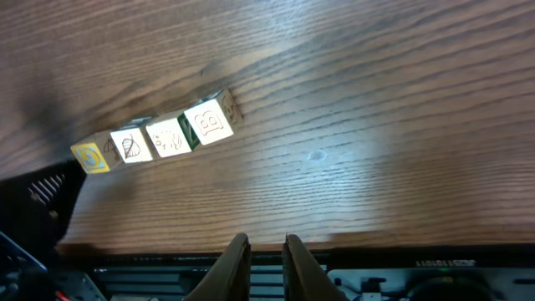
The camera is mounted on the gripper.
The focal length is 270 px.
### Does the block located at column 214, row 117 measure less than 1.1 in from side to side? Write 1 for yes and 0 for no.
0

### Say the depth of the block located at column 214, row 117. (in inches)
7.9 in

